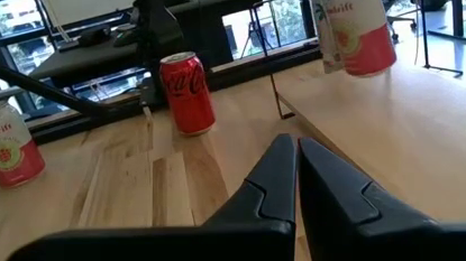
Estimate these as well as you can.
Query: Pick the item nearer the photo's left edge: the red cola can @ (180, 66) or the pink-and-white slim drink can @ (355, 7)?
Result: The red cola can
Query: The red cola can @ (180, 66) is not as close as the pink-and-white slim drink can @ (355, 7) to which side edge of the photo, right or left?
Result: Right
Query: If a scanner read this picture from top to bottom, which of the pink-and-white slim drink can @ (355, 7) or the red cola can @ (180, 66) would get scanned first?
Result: The pink-and-white slim drink can
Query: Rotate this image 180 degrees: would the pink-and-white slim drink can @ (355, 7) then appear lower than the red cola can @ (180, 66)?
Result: Yes
